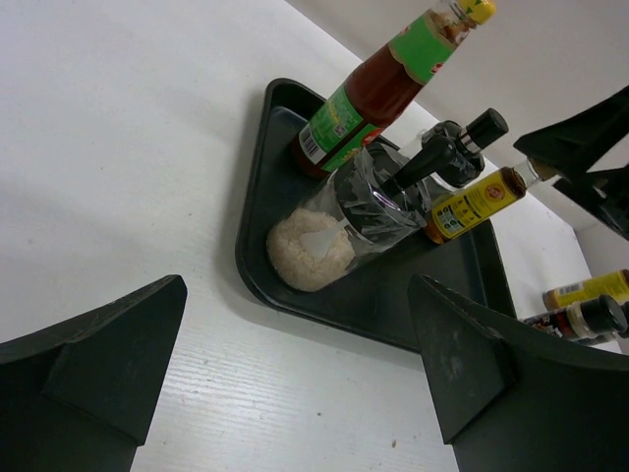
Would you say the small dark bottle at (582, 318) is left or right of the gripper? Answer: Right
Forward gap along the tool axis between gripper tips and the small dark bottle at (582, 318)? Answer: 11.1cm
